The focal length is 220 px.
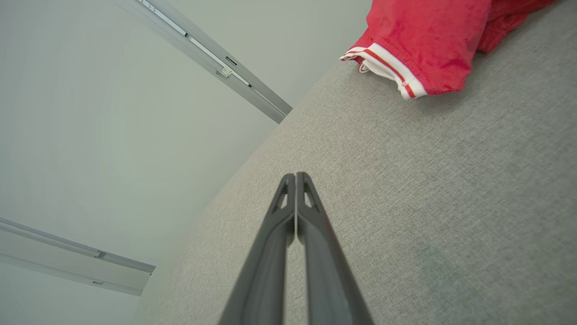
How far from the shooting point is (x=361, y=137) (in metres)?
0.23

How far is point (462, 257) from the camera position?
127 mm

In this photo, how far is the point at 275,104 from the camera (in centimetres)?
74.2

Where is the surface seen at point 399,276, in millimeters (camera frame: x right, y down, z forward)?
(75, 76, 146)

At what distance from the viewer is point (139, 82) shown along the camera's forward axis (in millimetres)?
633

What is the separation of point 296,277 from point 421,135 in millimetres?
166

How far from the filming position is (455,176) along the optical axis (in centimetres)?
14.9

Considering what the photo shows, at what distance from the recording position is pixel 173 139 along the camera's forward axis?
0.74 metres

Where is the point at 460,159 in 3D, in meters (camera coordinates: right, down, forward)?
(0.121, -0.002, 0.152)

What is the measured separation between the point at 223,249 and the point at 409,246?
26.0 cm

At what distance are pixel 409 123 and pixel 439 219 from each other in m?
0.09

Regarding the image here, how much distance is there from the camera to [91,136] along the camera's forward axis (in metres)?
0.70

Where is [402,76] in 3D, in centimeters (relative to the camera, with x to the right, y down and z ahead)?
(9.9, -7.3, 18.9)

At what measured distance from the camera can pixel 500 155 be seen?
136mm

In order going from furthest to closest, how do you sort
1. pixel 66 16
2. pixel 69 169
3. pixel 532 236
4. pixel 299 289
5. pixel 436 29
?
1. pixel 69 169
2. pixel 66 16
3. pixel 299 289
4. pixel 436 29
5. pixel 532 236

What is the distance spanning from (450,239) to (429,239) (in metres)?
0.01

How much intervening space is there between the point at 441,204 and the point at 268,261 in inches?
5.46

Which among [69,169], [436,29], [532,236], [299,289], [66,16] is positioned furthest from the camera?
[69,169]

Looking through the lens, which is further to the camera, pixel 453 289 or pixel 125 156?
pixel 125 156

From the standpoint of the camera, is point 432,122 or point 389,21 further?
point 389,21

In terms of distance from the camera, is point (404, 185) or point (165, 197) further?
point (165, 197)

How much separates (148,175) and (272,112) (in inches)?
20.02

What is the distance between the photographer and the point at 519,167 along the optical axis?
125 mm
